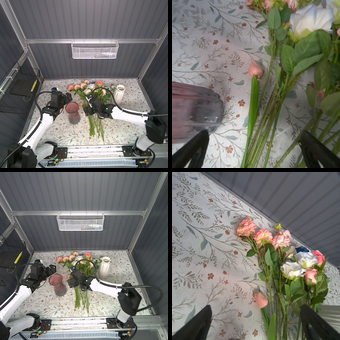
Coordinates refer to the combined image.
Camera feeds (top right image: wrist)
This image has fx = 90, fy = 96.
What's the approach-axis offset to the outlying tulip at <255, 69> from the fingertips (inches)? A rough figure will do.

6 inches

